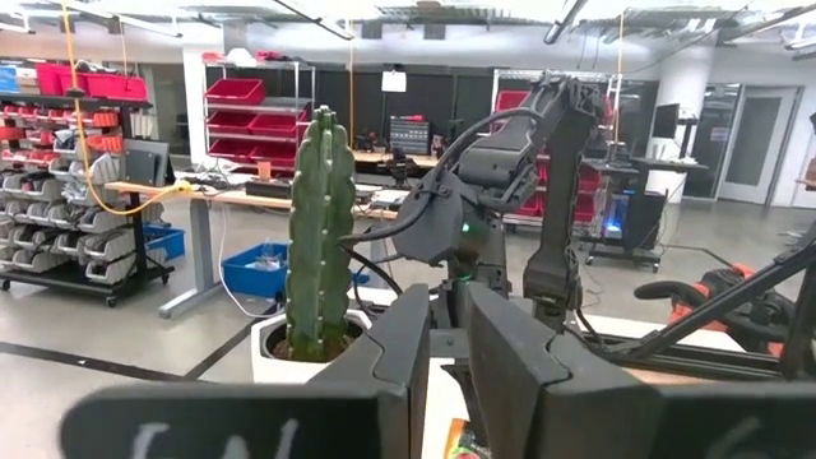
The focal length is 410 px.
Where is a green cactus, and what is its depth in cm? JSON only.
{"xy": [321, 218], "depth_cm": 38.0}
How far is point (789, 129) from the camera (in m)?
4.379
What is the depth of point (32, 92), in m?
2.351
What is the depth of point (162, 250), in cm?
303.6
